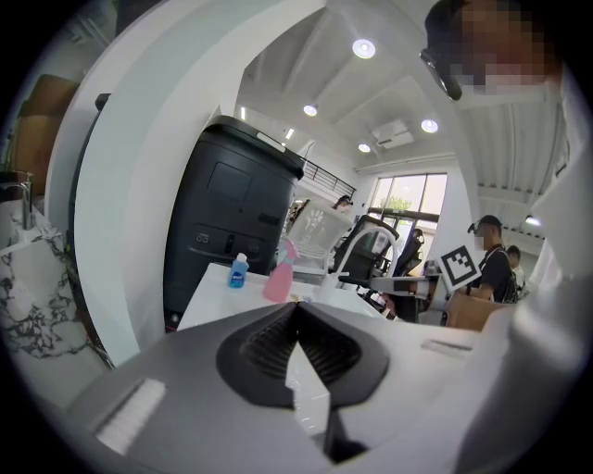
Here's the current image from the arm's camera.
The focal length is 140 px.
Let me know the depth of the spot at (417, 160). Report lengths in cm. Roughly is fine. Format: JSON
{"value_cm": 362}
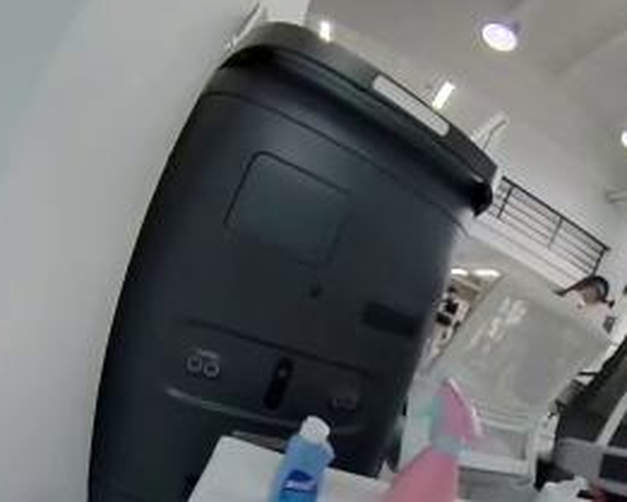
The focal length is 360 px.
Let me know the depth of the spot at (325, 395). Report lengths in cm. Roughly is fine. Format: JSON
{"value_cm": 57}
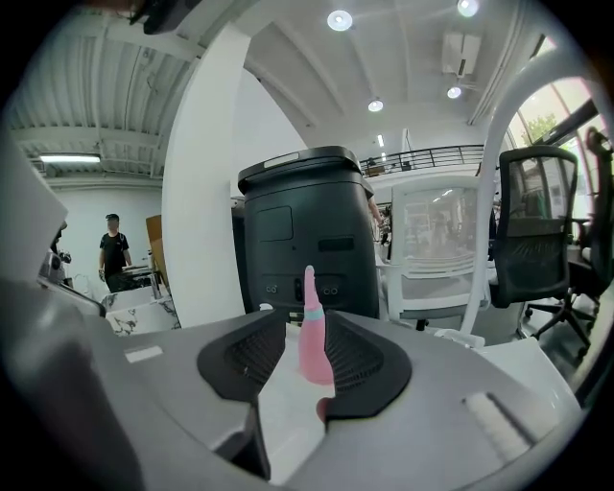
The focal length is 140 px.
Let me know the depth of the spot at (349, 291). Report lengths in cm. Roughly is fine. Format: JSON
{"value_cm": 48}
